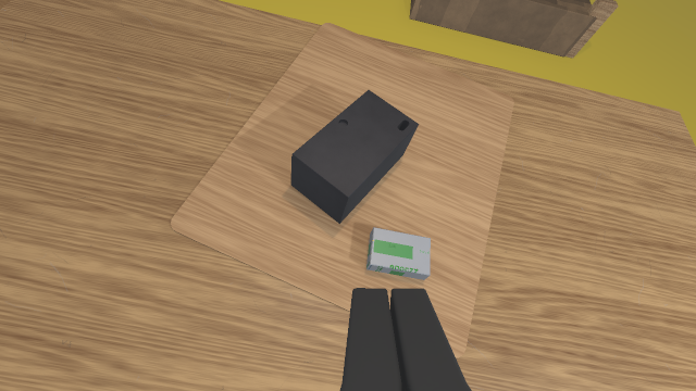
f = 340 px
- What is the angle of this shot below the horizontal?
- 59°
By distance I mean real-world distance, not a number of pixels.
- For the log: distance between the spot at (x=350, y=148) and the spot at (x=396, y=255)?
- 12 cm
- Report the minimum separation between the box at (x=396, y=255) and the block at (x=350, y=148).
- 3 cm
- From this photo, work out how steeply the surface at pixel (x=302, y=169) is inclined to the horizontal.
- 89°
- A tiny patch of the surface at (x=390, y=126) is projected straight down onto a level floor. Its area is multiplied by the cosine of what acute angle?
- 0°
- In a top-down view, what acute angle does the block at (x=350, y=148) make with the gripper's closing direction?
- 52°
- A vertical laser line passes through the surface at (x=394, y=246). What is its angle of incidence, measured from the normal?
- 0°
